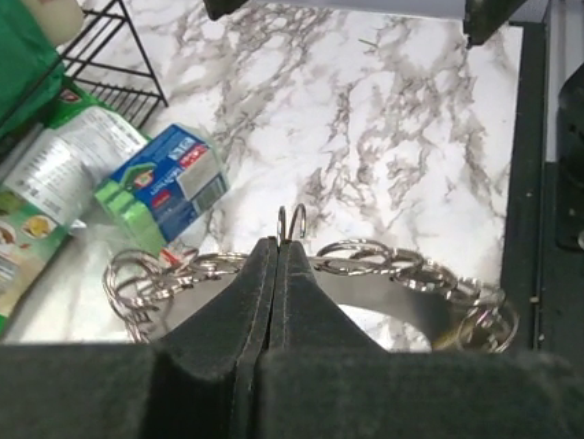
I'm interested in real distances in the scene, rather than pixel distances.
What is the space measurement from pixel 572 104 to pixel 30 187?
51.5 centimetres

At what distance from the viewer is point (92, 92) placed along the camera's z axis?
2.362 ft

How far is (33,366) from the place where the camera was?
3.4cm

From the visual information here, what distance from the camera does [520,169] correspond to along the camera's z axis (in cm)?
58.5

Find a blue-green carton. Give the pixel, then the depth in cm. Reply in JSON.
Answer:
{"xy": [165, 185], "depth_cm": 53.2}

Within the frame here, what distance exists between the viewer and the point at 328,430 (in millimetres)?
31

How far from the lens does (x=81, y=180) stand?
0.54 meters

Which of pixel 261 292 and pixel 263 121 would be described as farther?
pixel 263 121

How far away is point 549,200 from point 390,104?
0.22m

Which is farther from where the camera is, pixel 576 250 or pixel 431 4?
pixel 431 4

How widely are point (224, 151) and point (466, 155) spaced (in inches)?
11.18

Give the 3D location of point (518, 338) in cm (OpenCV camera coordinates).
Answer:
(20.6, 10.7, 48.7)

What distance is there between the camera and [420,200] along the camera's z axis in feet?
1.89

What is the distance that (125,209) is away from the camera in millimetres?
524

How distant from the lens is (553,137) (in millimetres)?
602

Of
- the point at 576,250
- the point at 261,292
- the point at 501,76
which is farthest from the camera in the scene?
the point at 501,76

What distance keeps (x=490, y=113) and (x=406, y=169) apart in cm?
13.5

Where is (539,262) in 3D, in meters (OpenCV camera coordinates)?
(0.243, 0.042, 0.523)
